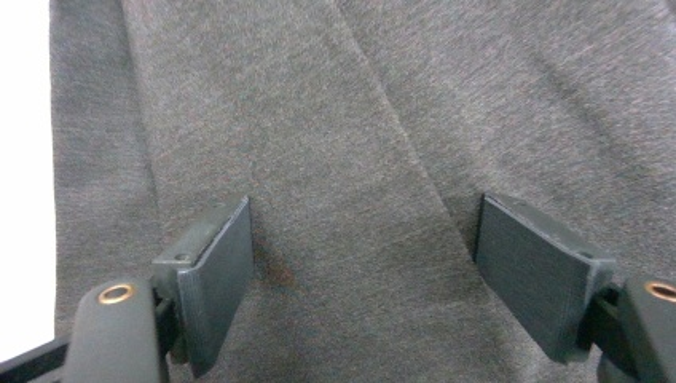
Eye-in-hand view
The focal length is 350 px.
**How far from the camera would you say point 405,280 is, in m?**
Around 0.126 m.

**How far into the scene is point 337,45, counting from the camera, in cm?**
Approximately 12.8 cm.

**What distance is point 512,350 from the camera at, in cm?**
I'd say 12.1 cm.

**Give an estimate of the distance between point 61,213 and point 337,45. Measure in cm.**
They're about 10.3 cm apart.

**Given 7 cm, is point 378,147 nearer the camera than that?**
no

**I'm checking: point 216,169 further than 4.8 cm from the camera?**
yes

